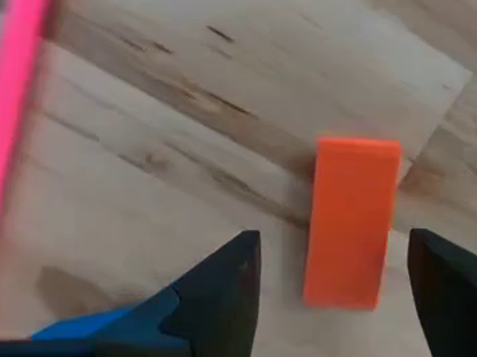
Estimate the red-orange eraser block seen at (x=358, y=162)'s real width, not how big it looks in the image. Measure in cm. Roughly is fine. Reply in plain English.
I'd put it at 2 centimeters.
